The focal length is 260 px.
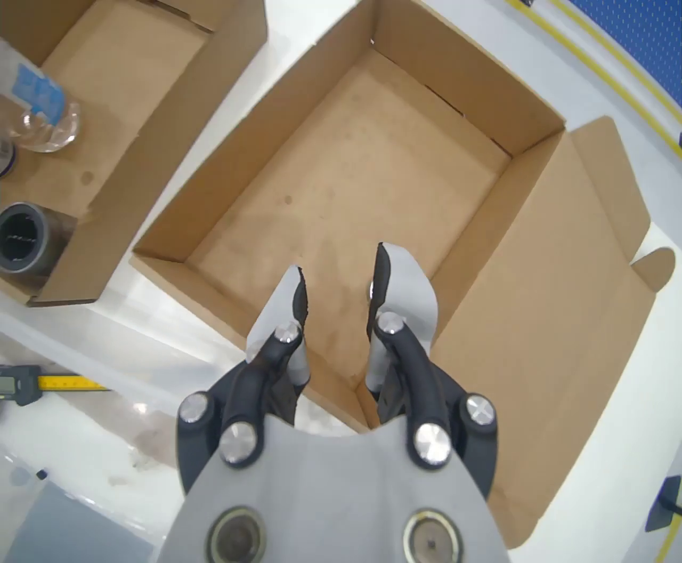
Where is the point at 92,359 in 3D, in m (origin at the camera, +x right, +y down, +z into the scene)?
(-0.138, 0.049, 0.132)

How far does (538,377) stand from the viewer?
22.4 cm

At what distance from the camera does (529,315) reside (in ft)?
0.705

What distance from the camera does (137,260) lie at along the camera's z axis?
16.5cm

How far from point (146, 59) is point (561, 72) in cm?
49.8

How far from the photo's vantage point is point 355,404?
204 mm

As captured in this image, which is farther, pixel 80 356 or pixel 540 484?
pixel 540 484

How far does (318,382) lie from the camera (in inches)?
7.59

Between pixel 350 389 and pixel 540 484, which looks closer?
pixel 350 389

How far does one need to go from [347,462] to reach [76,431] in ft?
1.010

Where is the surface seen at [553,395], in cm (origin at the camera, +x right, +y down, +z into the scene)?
(20.6, 12.1, 23.6)

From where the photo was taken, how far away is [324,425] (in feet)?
0.783

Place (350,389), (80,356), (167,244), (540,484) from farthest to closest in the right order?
1. (540,484)
2. (350,389)
3. (167,244)
4. (80,356)

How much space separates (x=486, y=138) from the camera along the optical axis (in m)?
0.277

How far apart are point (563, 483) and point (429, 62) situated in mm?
485

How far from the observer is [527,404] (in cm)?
22.0

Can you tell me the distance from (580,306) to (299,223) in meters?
0.290

